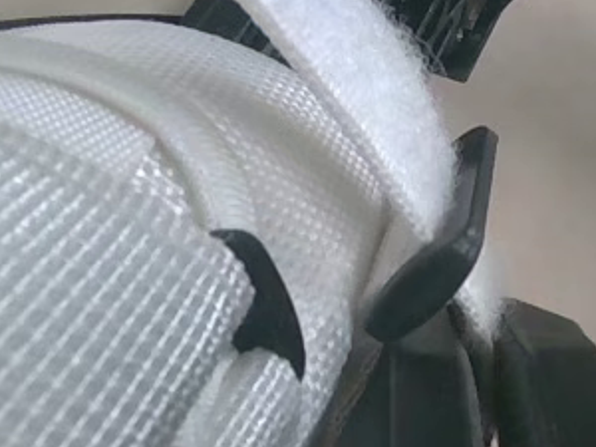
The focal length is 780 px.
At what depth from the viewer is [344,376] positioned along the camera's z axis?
7.7 centimetres

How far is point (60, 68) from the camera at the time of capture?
7.5 centimetres

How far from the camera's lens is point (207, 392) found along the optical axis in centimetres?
6.4

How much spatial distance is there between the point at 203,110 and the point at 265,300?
0.074 ft

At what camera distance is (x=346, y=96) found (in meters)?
0.080

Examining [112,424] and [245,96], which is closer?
[112,424]

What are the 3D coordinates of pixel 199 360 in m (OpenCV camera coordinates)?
(-0.007, 0.010, 0.061)

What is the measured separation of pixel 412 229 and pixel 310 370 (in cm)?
1.8

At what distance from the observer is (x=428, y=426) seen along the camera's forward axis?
0.070 m

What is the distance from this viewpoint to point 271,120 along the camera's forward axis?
83 millimetres

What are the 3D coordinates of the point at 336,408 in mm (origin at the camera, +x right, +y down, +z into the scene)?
(4, 18, 77)

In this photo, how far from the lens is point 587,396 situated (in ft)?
0.227

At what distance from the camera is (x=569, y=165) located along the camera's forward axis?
0.625ft

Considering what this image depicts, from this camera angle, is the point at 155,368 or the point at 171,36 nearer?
the point at 155,368

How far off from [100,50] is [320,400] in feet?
0.138

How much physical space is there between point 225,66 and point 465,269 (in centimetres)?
3.3

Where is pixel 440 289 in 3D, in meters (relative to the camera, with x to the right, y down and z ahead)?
(0.014, 0.007, 0.078)

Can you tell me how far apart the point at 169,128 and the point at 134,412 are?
1.07 inches

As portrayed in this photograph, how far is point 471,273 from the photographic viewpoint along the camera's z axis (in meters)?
0.083
